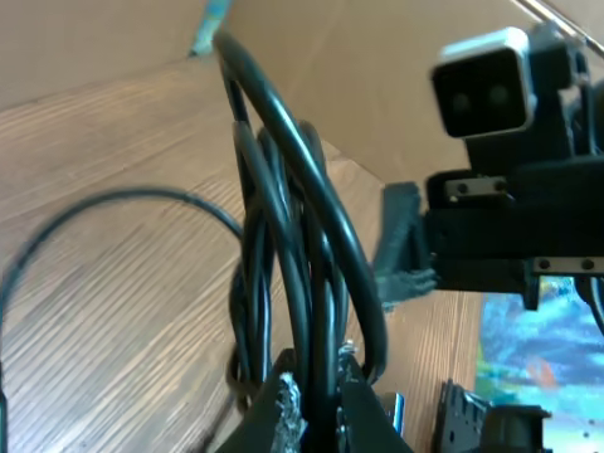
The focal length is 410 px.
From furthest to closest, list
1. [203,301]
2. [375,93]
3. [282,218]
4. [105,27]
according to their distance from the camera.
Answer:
[375,93] → [105,27] → [203,301] → [282,218]

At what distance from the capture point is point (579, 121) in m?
0.20

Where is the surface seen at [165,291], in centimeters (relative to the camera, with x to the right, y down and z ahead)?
(-16.6, 7.9, 51.1)

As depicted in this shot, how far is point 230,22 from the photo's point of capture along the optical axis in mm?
895

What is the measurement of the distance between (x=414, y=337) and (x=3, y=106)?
0.69 m

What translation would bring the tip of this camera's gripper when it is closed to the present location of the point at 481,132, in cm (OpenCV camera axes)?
(8.3, -8.0, 9.9)

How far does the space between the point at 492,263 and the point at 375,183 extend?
2.340 ft

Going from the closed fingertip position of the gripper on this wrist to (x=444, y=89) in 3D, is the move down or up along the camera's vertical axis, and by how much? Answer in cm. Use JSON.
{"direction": "up", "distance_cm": 9.9}

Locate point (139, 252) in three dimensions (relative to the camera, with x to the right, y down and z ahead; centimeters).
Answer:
(-20.6, 3.3, 53.1)

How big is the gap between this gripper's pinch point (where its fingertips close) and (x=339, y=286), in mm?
20

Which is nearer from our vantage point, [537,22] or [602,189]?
[602,189]

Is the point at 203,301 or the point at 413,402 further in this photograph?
the point at 413,402

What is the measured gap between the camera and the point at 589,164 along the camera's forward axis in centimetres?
17.6

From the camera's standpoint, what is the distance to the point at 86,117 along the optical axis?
644 millimetres

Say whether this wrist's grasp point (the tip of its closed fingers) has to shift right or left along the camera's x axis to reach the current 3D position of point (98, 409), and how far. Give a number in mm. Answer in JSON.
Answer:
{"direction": "left", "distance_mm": 198}

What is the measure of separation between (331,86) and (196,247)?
19.15 inches

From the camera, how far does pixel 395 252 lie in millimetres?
186

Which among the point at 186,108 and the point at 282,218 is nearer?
the point at 282,218

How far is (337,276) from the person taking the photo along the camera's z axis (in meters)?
0.10

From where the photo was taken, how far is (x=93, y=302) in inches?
18.23

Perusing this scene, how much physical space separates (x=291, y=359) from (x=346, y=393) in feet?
0.06

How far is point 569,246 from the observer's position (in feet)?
0.62

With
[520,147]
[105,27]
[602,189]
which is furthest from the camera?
[105,27]

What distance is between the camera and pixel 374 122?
2.849ft

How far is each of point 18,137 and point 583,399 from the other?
1327mm

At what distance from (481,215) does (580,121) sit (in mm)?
69

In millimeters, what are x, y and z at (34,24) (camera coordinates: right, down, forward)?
(-343, -260, 542)
